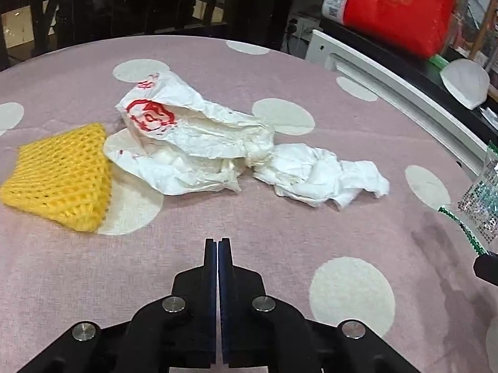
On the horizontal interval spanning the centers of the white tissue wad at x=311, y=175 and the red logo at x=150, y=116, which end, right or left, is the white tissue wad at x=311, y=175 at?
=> right
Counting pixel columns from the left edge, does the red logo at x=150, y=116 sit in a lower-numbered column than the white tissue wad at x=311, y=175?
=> yes
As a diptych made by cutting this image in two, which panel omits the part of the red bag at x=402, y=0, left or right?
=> left
